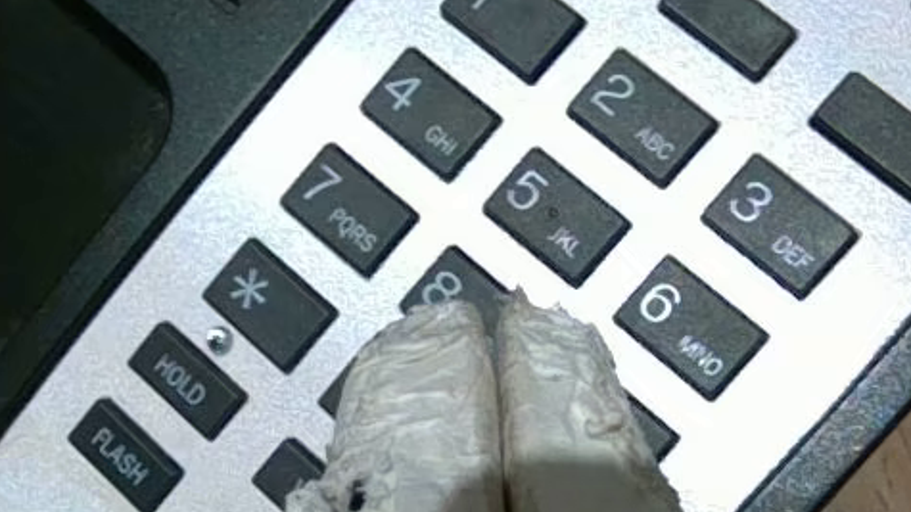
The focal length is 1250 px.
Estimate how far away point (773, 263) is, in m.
0.138
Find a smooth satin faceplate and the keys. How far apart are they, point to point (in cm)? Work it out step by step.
Smooth satin faceplate: at (275, 179), depth ≈ 15.3 cm
Keys: at (559, 185), depth ≈ 14.3 cm
Gap across the image ≈ 3.4 cm
Depth gap = 15.3 − 14.3 = 1.0 cm
Straight-line distance = √(gap across the image² + depth gap²) = √(3.4² + 1.0²) = 3.5 cm
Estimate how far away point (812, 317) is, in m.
0.138
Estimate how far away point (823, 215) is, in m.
0.137
